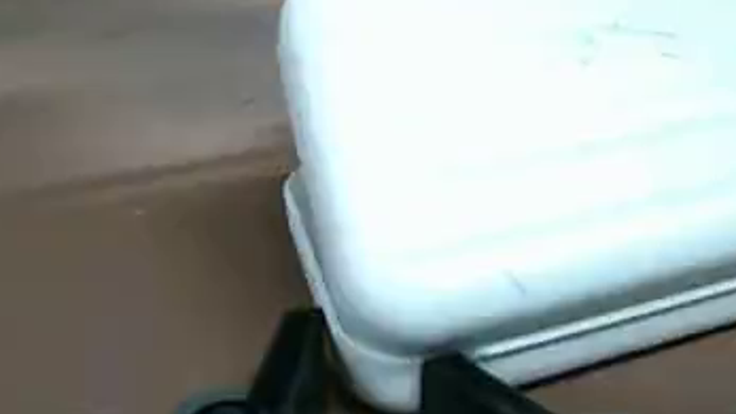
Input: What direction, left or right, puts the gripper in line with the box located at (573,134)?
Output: Right.
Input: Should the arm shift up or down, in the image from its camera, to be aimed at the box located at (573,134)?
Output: Up.
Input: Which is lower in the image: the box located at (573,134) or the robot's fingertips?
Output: The robot's fingertips.
